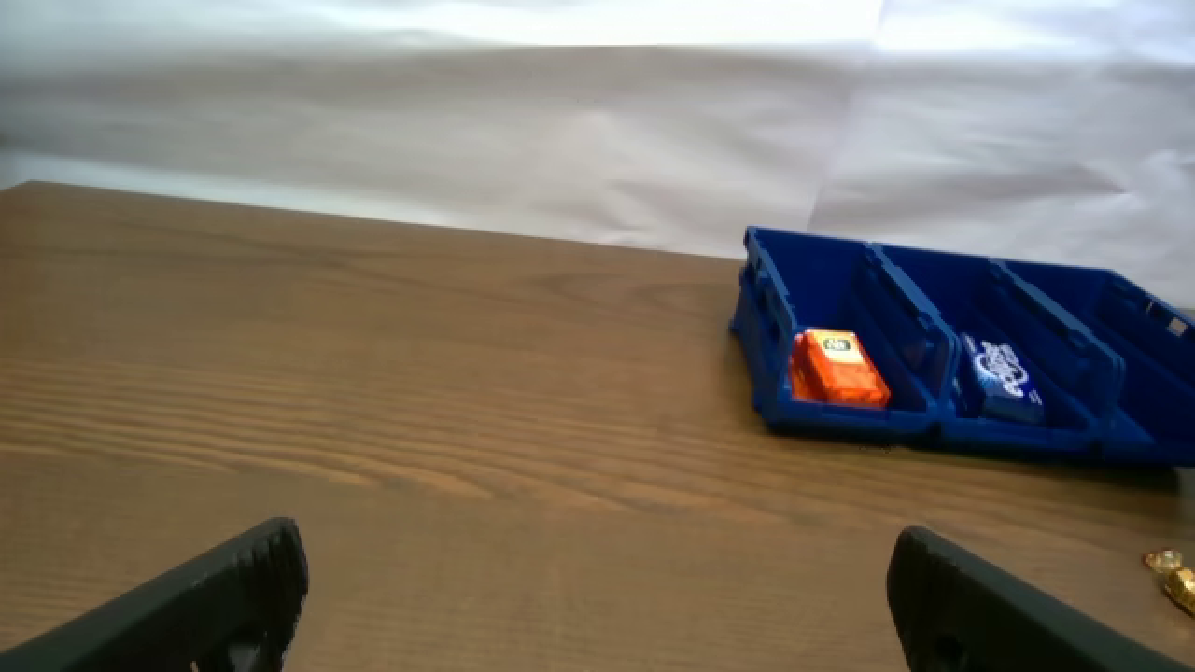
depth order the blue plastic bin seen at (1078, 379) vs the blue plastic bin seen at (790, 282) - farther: blue plastic bin seen at (790, 282)
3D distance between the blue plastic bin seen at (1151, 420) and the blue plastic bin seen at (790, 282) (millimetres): 254
